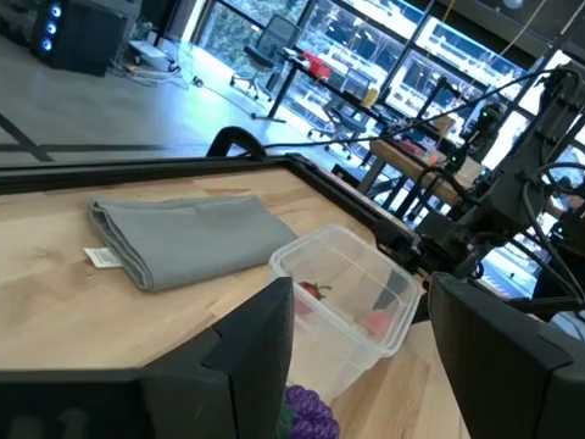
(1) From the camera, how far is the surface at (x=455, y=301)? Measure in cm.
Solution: 8.5
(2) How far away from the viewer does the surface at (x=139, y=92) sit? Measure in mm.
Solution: 3352
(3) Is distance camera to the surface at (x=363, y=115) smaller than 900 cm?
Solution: yes
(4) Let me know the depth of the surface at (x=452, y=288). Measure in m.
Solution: 0.091
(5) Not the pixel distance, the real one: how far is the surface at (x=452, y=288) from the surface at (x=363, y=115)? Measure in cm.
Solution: 384.4
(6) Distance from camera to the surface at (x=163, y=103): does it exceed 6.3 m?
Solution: no
